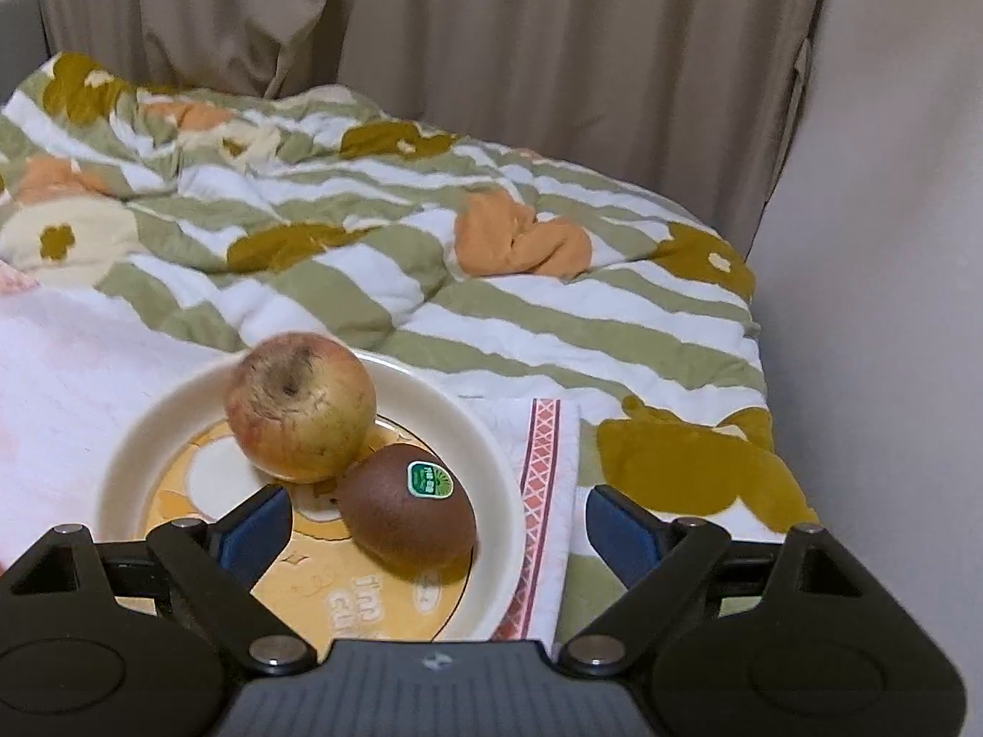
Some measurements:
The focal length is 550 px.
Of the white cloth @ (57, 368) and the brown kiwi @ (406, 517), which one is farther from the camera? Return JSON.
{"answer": "white cloth"}
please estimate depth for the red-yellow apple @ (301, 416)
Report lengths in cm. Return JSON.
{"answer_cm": 23.4}
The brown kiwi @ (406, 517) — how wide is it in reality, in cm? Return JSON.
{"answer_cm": 5.5}
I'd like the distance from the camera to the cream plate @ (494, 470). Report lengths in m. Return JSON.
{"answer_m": 0.258}
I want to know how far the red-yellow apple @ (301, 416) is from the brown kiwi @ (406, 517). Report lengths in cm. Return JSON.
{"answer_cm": 6.4}
